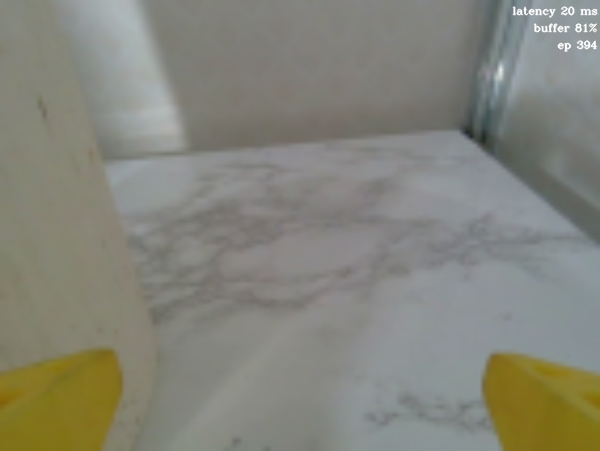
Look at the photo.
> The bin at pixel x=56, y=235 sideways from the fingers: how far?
3.3 in left to line up with the bin at pixel x=56, y=235.
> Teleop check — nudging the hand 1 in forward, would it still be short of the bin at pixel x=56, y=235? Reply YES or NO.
YES
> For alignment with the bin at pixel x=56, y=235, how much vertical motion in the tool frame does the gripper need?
Offset is 0.7 in up.
